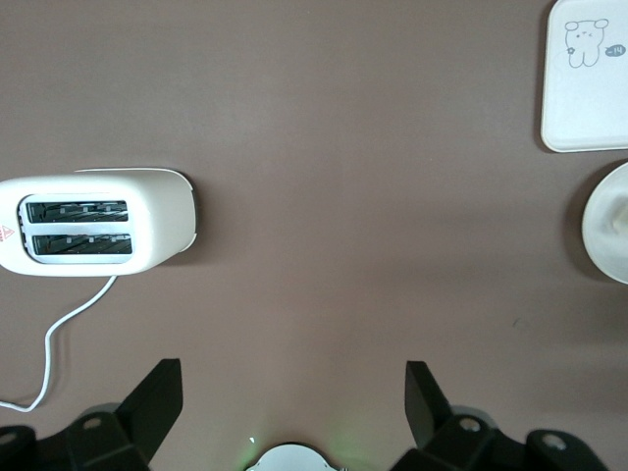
From the viewpoint of this photo, the spot at [574, 77] is 56cm away.
Depth comparison of the spot at [409, 103] and the spot at [185, 355]: the farther is the spot at [185, 355].
Along the camera's viewing axis, the spot at [409, 112] is 58cm out.
From where the picture was taken, the spot at [493, 193] is about 60cm away.
